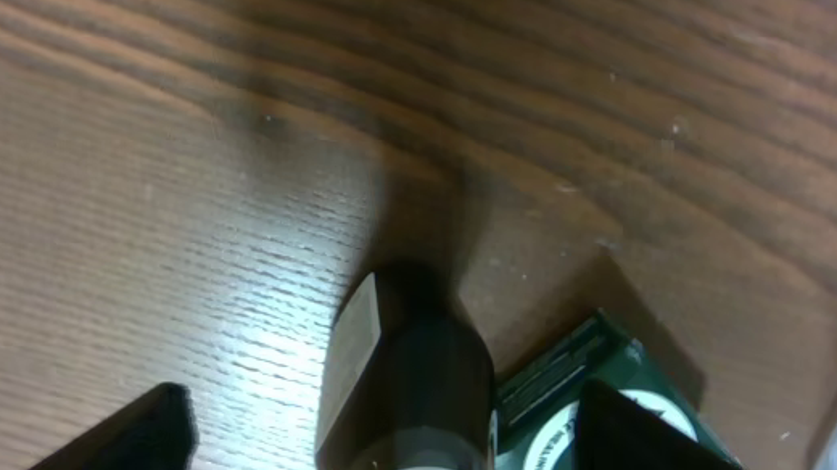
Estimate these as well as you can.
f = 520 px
**Is 20 mm more than the distance from the fingertips to the bottle @ x=406, y=432?
A: No
B: Yes**
B: Yes

**Where along the depth axis is the green Zam-Buk box @ x=596, y=353, counting from the camera?
A: 1206 mm
B: 617 mm
C: 161 mm
D: 315 mm**
C: 161 mm

**For alignment with the green Zam-Buk box @ x=596, y=353, is a left correction of the hand required?
A: Yes
B: No**
B: No

